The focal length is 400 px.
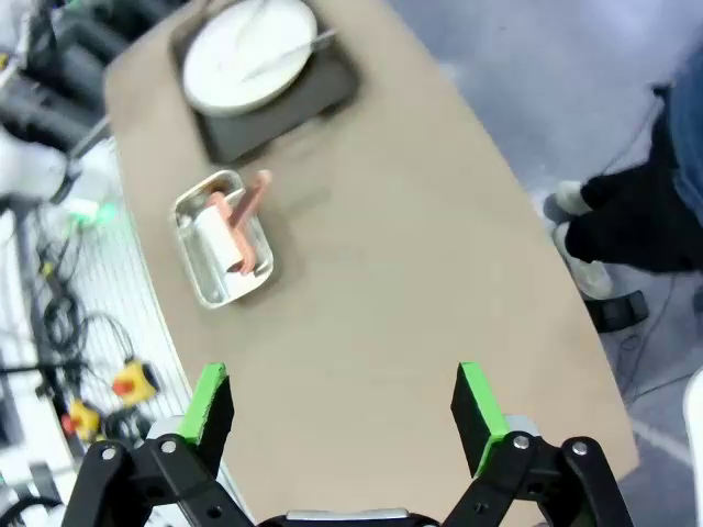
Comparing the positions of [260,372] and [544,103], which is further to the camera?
[544,103]

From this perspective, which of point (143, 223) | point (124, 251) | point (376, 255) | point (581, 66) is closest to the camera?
point (376, 255)

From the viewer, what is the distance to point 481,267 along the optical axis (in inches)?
20.79

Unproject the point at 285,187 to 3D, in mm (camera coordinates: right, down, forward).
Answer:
(-104, -130, 600)

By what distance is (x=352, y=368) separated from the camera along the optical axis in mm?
549

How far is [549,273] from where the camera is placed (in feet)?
1.665

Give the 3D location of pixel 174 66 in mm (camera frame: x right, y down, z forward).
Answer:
(-368, -423, 692)

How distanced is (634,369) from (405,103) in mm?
1259

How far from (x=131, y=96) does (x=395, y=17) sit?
56.7 cm

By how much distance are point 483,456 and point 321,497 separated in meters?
0.533

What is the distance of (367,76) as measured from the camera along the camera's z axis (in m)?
0.598

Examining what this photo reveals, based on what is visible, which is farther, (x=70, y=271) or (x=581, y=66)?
(x=581, y=66)

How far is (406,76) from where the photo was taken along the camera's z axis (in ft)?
1.918

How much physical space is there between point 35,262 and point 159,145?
62.3cm

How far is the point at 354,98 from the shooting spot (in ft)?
1.959

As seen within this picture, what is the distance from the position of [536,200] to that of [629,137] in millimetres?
515

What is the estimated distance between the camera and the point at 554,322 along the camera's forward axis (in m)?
0.499

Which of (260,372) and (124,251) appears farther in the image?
(124,251)

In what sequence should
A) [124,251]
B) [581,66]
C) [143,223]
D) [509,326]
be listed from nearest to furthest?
[509,326], [143,223], [124,251], [581,66]

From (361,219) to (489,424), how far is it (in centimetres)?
48.3

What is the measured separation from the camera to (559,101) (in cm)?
131.0

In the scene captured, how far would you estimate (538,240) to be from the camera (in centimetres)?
51.6

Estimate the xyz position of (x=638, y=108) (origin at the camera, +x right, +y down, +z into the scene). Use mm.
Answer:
(1168, -667, 1233)
